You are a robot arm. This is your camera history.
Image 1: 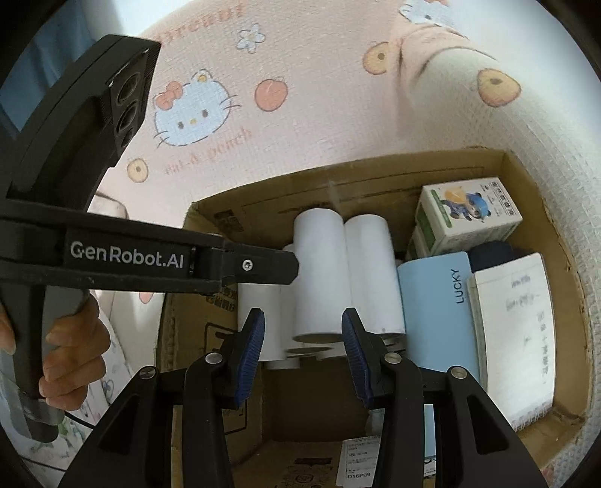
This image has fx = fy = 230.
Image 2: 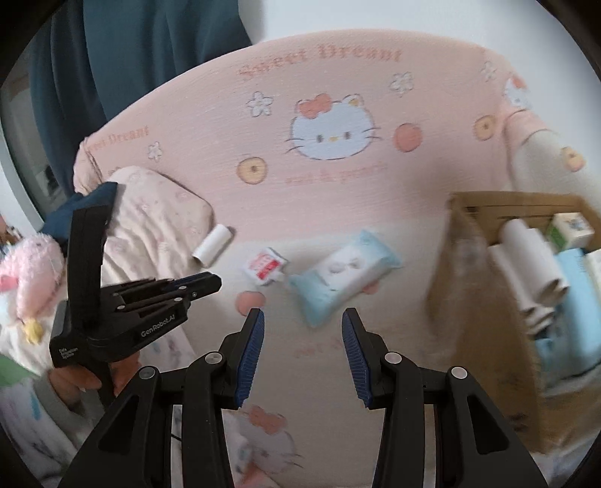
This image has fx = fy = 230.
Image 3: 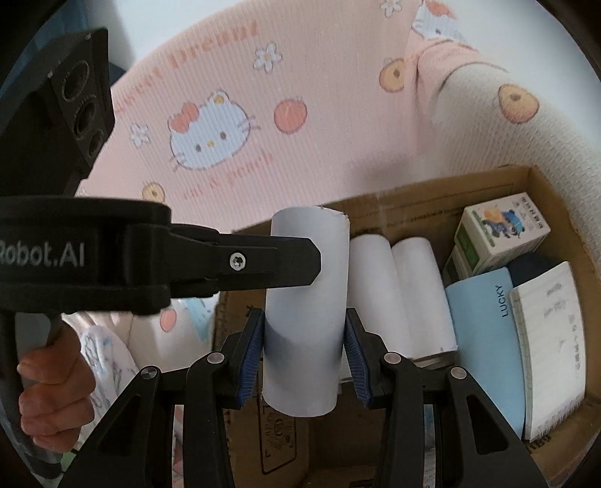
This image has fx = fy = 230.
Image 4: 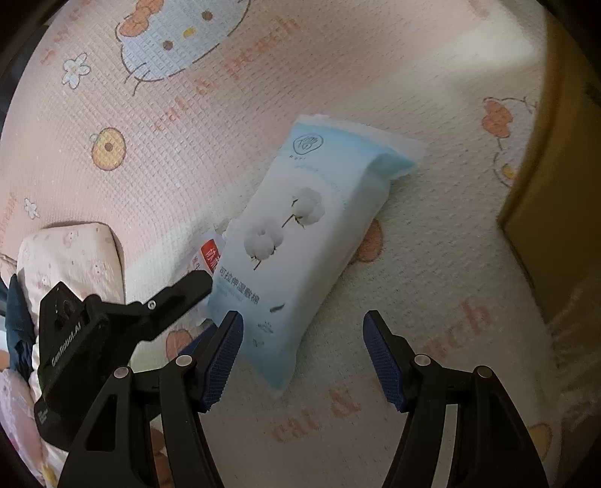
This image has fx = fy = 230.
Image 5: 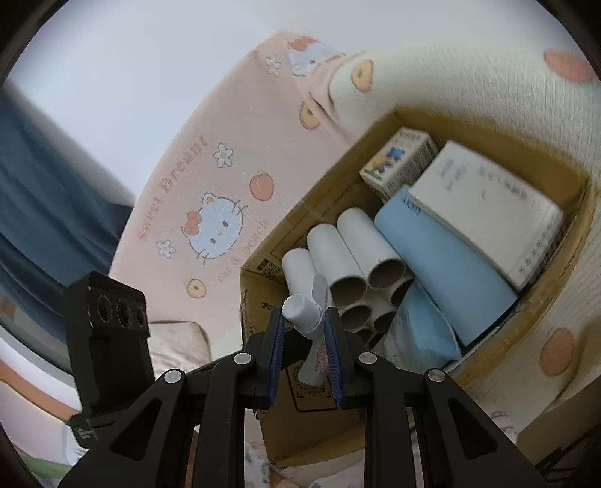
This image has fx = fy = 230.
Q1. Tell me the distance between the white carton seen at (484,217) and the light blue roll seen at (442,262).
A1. Best guess: 5.0 cm.

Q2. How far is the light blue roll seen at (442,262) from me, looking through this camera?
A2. Depth: 15.5 cm.

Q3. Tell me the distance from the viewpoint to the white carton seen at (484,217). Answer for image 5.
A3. Maybe 12.8 cm.

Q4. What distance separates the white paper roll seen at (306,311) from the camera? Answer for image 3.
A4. It's roughly 10.1 cm from the lens.

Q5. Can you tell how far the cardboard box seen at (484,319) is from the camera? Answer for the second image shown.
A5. Roughly 13.3 cm from the viewpoint.

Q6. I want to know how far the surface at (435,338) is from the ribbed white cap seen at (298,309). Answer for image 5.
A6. Estimated: 13.0 cm.

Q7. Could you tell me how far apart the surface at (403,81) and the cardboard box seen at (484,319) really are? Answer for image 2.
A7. 46.0 cm

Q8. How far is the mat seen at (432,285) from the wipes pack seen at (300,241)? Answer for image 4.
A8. Looks like 8.7 cm.

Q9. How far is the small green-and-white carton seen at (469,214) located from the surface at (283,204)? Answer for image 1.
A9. Around 14.2 cm, point to point.

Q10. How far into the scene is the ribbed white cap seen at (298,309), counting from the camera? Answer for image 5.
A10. It's about 11.5 cm away.

